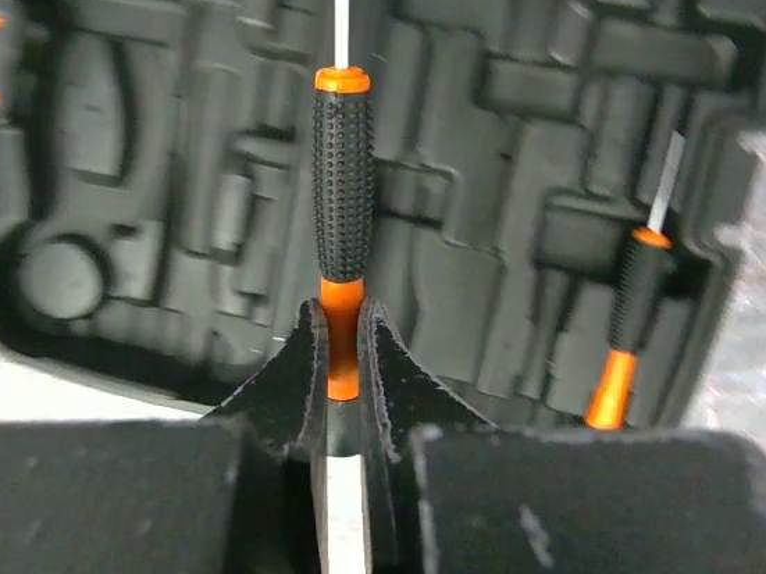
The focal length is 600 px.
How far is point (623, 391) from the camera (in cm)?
22.6
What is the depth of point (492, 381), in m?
0.234
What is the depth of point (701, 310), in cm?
21.5
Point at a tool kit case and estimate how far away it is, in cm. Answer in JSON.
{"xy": [574, 31], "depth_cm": 22.1}
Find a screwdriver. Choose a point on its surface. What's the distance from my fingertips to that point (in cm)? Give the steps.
Where the fingertips would meet: pixel (348, 311), depth: about 14.9 cm
Screwdriver: pixel (341, 157), depth: about 11.9 cm
Forward = object depth - fingertip depth = 11.9 - 14.9 = -3.0 cm
Right of the fingertips: about -0.1 cm
Down from the fingertips: about -3.4 cm
Total distance = sqrt(forward^2 + right^2 + down^2) = sqrt((-3.0)^2 + (-0.1)^2 + (-3.4)^2) = 4.5 cm
